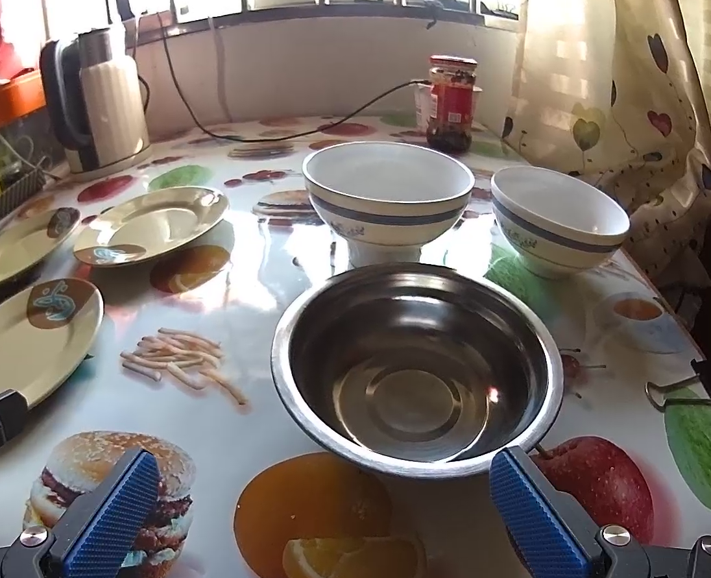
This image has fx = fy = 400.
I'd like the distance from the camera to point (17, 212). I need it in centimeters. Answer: About 43.1 cm.
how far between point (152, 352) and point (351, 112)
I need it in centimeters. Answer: About 63.6 cm.
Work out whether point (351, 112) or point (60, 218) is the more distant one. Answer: Point (351, 112).
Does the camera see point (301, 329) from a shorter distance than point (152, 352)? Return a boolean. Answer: True
